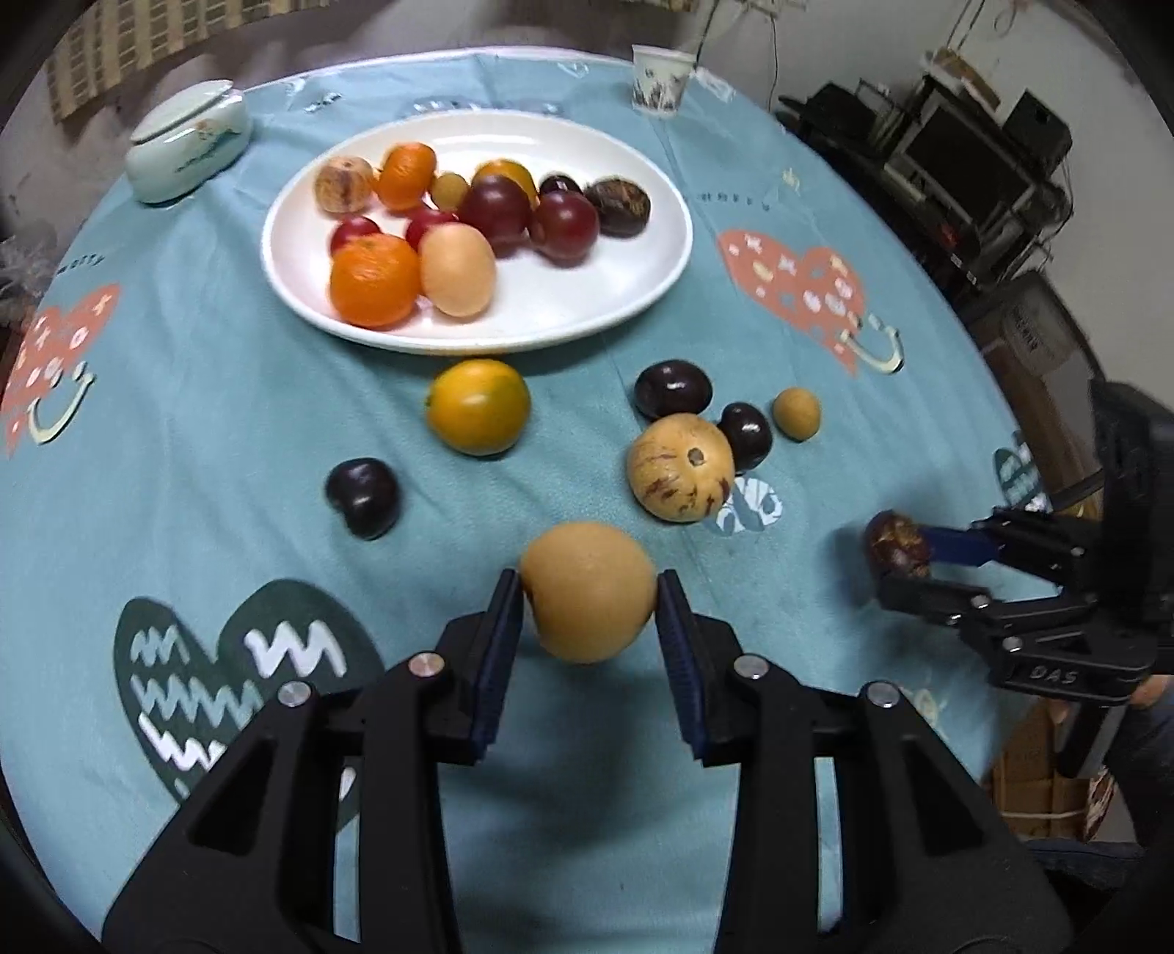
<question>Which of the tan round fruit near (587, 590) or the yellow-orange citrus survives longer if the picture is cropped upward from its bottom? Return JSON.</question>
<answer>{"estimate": "the yellow-orange citrus"}</answer>
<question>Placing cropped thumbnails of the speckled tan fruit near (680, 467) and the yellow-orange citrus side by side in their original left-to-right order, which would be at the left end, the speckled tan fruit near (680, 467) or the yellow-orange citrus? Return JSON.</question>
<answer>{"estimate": "the yellow-orange citrus"}</answer>
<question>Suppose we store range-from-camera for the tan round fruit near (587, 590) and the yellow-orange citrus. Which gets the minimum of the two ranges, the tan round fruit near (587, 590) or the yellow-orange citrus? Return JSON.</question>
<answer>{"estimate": "the tan round fruit"}</answer>
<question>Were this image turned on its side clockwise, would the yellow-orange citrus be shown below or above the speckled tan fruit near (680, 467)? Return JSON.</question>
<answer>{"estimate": "above"}</answer>
